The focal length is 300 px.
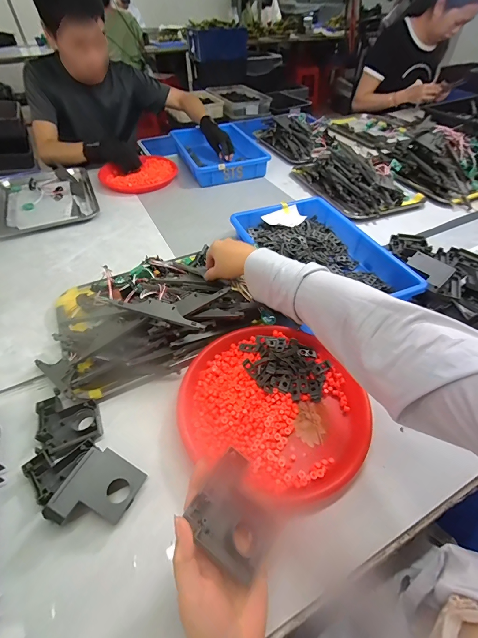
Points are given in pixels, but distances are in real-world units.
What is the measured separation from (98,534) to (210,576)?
169mm

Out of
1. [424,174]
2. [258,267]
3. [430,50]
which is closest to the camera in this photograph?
[258,267]

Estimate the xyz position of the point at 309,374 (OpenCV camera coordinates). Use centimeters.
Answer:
(10.7, 8.4, 45.2)

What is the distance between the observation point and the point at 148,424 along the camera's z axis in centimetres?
49.5

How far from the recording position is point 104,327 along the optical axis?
0.453 meters

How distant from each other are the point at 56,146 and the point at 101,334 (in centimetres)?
90.6

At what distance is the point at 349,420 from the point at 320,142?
3.351 ft

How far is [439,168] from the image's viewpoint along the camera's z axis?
2.767 ft

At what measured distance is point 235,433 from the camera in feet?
1.277

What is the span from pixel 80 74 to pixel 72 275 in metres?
0.808

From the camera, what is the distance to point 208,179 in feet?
2.983

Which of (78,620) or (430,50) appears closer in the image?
(78,620)

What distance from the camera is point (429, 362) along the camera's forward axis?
26.4 cm

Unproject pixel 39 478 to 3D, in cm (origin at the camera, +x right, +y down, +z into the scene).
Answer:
(-24.3, 19.4, 36.3)

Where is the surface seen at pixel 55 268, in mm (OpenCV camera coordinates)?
(-406, -112, 657)

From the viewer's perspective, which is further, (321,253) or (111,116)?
(111,116)

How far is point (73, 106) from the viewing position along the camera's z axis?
3.551ft

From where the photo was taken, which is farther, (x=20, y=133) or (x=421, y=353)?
(x=20, y=133)

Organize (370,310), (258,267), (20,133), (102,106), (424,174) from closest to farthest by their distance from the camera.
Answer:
(370,310) → (258,267) → (424,174) → (102,106) → (20,133)

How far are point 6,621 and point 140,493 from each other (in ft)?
0.492

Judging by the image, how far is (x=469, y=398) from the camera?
0.772 feet

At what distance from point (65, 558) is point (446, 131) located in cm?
124.7

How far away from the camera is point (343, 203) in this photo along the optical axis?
83.2 centimetres
